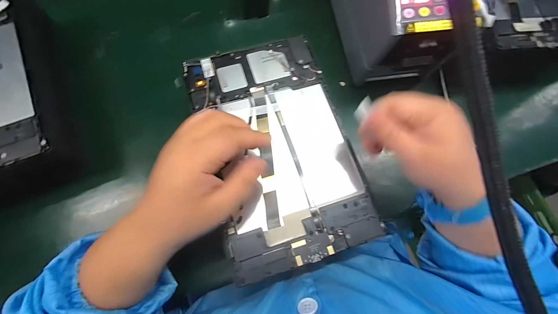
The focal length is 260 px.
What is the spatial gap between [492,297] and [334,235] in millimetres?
155

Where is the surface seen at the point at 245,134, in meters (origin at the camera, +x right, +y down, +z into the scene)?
(-0.026, -0.017, 0.200)

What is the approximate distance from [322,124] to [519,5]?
0.321m

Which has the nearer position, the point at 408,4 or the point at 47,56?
the point at 408,4

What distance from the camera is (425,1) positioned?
267 mm

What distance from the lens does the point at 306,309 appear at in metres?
0.244

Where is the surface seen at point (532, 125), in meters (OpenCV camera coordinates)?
(0.378, -0.046, 0.389)

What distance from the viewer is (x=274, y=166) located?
0.861 ft

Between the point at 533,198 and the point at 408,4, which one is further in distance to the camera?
the point at 533,198

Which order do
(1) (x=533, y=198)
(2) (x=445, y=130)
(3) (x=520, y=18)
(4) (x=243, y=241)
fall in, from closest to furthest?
(2) (x=445, y=130) < (4) (x=243, y=241) < (3) (x=520, y=18) < (1) (x=533, y=198)

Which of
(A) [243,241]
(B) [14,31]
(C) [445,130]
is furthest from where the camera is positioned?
(B) [14,31]

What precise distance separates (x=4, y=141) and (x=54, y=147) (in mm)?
43

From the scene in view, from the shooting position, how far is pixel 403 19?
267 millimetres

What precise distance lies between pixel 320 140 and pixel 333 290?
0.508ft

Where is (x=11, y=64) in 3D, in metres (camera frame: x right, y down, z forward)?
(-0.292, -0.102, 0.285)

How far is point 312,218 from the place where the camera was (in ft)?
0.806

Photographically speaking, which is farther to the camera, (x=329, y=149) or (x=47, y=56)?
(x=47, y=56)

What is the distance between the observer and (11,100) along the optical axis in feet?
0.896

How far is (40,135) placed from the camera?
26.3 centimetres

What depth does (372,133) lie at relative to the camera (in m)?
0.216

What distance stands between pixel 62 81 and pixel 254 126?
26.7cm

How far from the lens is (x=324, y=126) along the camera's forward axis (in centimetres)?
27.9

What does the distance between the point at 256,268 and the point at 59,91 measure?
316mm
